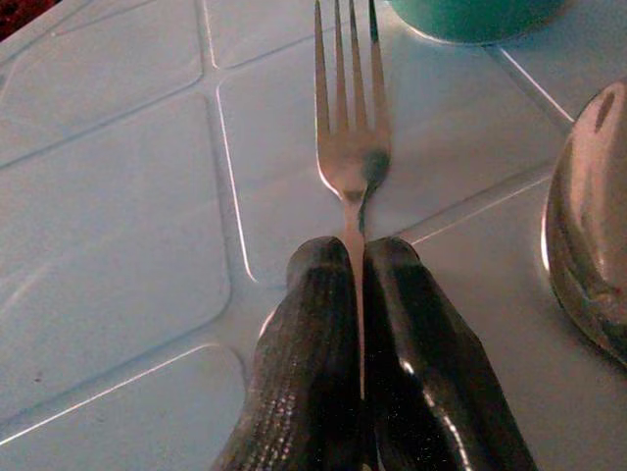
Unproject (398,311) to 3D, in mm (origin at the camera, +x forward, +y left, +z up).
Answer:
(67, -15, -14)

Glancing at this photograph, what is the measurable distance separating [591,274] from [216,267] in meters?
0.093

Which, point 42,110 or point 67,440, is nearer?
point 67,440

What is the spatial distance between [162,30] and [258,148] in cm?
9.1

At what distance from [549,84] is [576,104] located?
0.011 meters

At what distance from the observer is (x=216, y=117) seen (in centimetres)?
14.3

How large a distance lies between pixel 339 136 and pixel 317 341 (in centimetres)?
8.0

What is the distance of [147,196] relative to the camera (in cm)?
13.2

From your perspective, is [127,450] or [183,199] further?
[183,199]

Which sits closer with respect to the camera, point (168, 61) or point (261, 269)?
point (261, 269)

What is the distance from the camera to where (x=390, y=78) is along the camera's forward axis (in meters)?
0.134

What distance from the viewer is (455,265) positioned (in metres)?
0.099

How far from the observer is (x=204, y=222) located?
0.122 metres

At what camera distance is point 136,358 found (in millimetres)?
104

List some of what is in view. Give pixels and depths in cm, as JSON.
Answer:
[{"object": "fork", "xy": [349, 148], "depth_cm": 12.4}, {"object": "spoon", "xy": [592, 255], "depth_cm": 8.8}]

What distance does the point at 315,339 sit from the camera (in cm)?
6.2

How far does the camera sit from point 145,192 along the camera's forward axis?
0.133 m

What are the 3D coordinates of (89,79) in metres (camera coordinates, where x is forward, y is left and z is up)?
(0.167, 0.093, 0.063)
